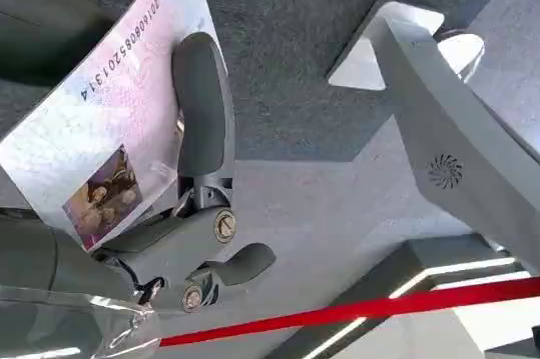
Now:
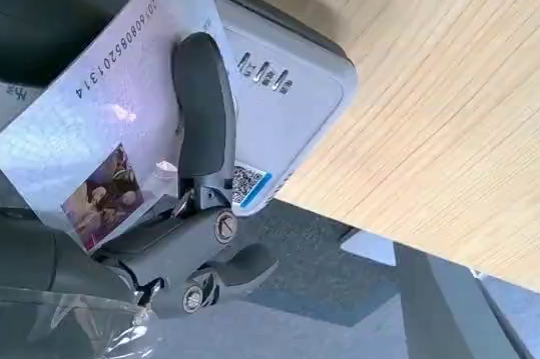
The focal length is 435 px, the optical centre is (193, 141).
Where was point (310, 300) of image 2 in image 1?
[309, 144]
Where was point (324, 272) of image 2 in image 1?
[317, 113]
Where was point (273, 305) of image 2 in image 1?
[276, 157]
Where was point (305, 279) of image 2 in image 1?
[301, 124]
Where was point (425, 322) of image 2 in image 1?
[418, 122]
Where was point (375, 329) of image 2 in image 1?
[373, 157]
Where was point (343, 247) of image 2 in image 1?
[330, 82]
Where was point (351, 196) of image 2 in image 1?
out of view
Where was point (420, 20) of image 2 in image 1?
out of view
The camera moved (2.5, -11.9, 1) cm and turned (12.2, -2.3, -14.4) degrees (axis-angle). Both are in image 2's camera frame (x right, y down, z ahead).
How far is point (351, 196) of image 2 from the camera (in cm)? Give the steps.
In image 1: out of view, so can't triangulate
Depth by eye ~ 24.3 cm
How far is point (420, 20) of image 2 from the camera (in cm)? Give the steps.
In image 1: out of view, so can't triangulate
Depth by eye ~ 18.0 cm
